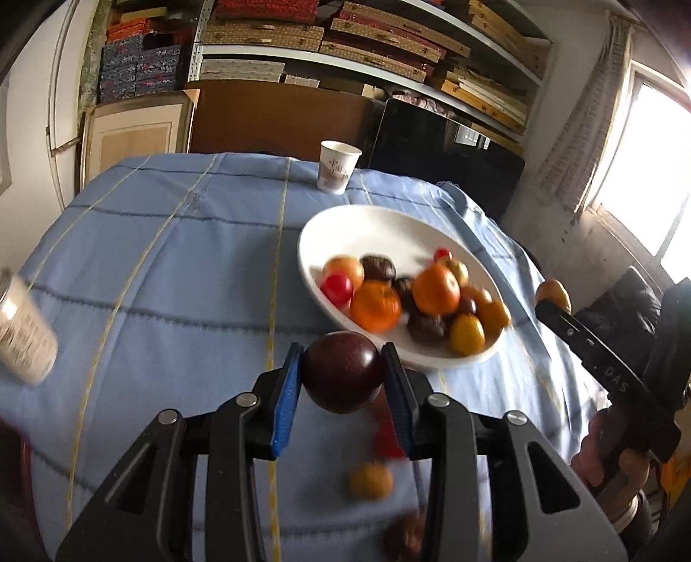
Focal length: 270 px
The real width of the paper cup is roughly 61 mm.
Of the two, the paper cup and the blue tablecloth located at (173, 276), the farther is the paper cup.
The dark purple fruit sits 103 mm from the camera.
